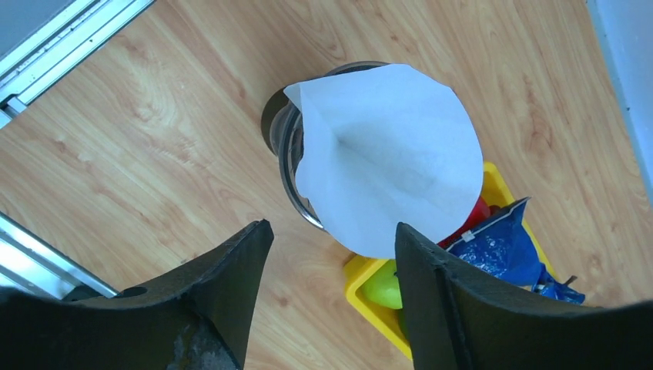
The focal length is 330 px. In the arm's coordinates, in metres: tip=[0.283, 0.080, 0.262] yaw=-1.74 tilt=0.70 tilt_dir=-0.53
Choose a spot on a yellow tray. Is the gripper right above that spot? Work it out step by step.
Yellow tray: pixel (361, 267)
Going straight down, the gripper lands at: (320, 216)
Gap right in the image ≈ 0.105 m
Gap up in the image ≈ -0.139 m
Image right, in the arm's axes = (cos(yaw), sin(yaw)) = (cos(-1.74), sin(-1.74)) = (-0.168, -0.986)
Image up, in the arm's axes = (-sin(yaw), cos(yaw)) = (0.986, -0.168)
Move = gap right × image right + gap up × image up = 0.105 × (-0.168, -0.986) + (-0.139) × (0.986, -0.168) = (-0.155, -0.080) m
Target = tip + move = (0.283, 0.080) + (-0.155, -0.080) = (0.128, 0.000) m
Distance to move = √((-0.155)² + (-0.080)²) = 0.174 m
Lined up (within 0.02 m)? 0.174 ≥ 0.02, so no
